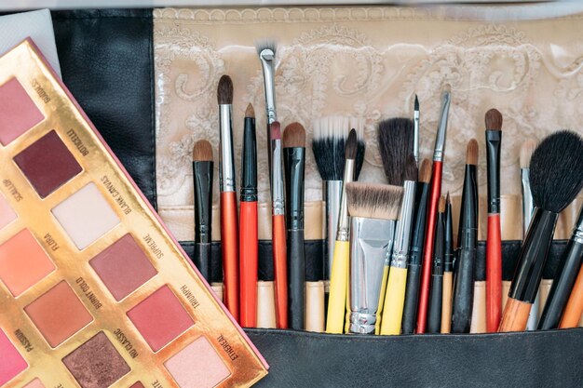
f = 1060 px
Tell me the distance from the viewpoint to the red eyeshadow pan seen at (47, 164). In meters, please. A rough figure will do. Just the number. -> 0.53
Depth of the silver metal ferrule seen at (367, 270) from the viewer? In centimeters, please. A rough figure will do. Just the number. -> 54
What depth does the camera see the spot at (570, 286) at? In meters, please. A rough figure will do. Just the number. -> 0.55
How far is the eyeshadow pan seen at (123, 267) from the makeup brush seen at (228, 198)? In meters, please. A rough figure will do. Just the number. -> 0.06
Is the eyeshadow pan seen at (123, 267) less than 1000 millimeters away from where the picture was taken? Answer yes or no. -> Yes.
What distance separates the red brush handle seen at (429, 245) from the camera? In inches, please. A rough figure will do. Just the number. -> 22
